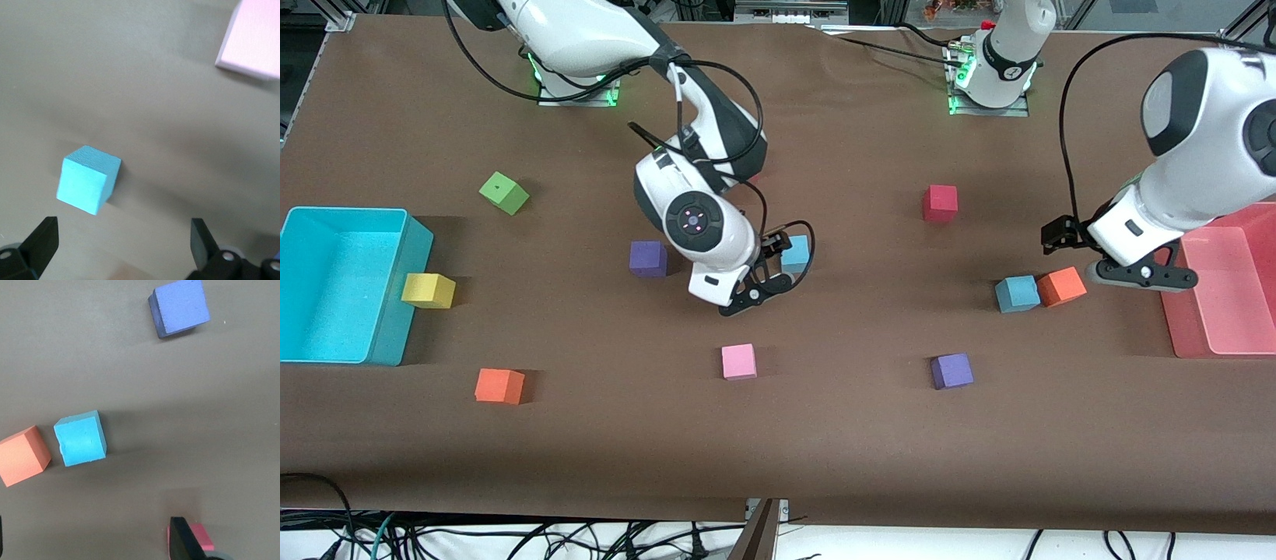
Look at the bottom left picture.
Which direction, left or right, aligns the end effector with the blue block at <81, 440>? Left.
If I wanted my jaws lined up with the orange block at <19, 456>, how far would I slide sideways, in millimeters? Estimate: 109 mm to the left.
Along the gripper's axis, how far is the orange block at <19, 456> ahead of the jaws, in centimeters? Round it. 23 cm from the fingertips.
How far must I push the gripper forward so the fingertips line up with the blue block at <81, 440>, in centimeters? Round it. Close to 23 cm.
